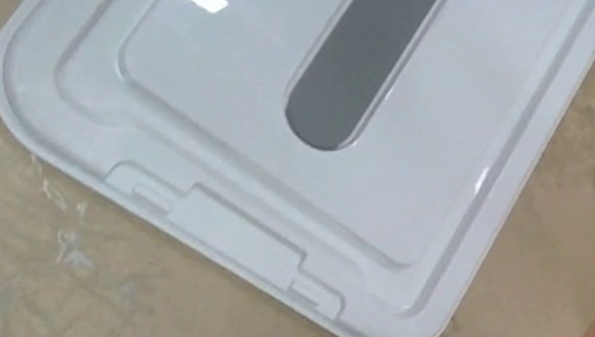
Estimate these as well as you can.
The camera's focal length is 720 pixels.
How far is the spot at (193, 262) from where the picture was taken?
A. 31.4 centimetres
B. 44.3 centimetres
A
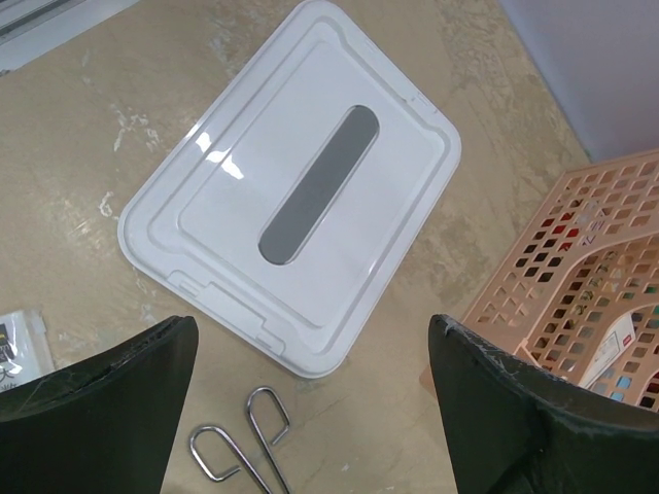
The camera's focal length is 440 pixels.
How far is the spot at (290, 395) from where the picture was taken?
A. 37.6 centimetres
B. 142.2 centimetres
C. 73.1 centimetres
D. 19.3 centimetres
A
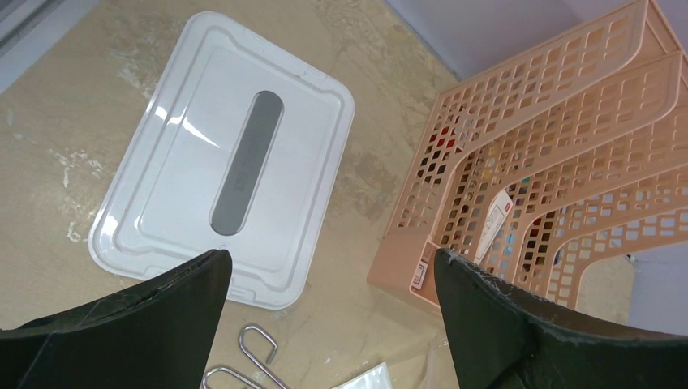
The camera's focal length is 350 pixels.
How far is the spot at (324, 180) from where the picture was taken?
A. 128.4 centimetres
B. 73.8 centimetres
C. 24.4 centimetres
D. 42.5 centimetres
D
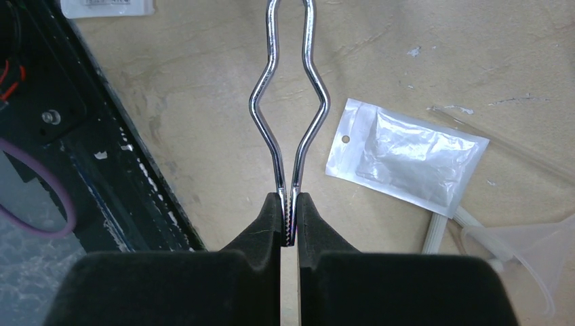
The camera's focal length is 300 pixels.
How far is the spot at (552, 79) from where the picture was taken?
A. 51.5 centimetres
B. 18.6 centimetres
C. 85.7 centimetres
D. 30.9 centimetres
B
